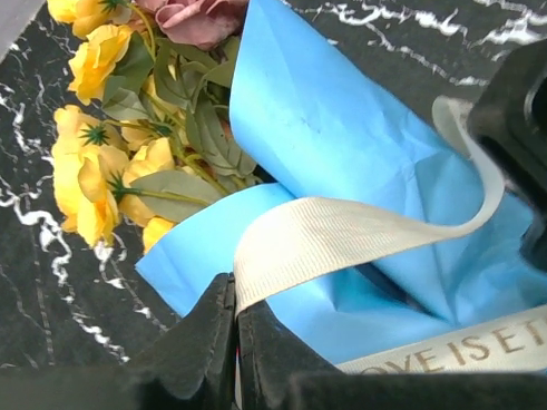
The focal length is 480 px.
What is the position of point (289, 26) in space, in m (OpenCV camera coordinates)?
(0.007, -0.084, 0.232)

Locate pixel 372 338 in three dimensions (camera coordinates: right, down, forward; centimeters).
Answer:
(3.9, 5.3, 19.0)

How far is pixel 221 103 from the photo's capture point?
26.9cm

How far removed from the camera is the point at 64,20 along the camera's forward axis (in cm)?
32.9

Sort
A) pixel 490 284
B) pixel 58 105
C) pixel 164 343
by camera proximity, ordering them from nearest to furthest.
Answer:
1. pixel 164 343
2. pixel 490 284
3. pixel 58 105

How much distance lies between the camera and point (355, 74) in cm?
23.1

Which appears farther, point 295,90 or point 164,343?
point 295,90

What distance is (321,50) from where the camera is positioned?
231 mm

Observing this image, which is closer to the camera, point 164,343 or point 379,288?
point 164,343

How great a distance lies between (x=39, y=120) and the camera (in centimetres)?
42.3

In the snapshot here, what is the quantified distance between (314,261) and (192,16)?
170 mm

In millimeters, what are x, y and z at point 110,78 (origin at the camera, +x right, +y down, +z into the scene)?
(-97, -75, 285)

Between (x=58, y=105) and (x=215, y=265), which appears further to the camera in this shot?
(x=58, y=105)

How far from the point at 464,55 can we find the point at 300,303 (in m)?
0.194

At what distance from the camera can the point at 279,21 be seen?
0.231 m

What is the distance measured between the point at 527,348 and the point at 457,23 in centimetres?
21.9

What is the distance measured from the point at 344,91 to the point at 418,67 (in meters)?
0.110

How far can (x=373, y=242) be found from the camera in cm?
12.7

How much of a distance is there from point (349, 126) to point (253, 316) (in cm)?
12.4

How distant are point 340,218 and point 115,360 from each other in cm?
25.6

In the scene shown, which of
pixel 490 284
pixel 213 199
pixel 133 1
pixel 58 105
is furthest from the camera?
pixel 58 105

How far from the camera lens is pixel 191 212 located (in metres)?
0.280

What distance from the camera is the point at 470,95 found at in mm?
290
